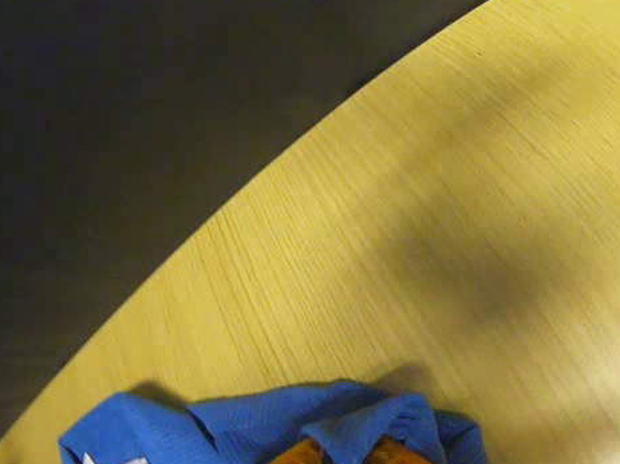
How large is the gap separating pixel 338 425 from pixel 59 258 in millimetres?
172

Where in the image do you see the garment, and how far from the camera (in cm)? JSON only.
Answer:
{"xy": [228, 463], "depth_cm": 18.1}

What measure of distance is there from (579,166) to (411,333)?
10.1 centimetres

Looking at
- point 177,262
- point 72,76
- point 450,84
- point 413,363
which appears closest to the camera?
point 72,76

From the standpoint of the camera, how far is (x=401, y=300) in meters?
0.17

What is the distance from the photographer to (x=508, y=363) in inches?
5.32

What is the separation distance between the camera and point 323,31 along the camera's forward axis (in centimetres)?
16.3

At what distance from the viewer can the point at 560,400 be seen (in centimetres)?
11.9

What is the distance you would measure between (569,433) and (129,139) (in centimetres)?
21.3

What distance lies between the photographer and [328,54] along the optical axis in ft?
0.58

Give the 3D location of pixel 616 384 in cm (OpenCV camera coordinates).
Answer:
(10.5, 5.8, 11.2)

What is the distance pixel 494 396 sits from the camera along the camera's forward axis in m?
0.13

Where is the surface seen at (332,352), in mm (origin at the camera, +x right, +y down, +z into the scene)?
(9, 58, 176)

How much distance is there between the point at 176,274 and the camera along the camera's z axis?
249 mm

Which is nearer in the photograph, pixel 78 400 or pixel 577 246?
pixel 577 246

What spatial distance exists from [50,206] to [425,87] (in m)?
0.19

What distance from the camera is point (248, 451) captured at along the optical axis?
18.0 centimetres

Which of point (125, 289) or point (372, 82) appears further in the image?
point (125, 289)
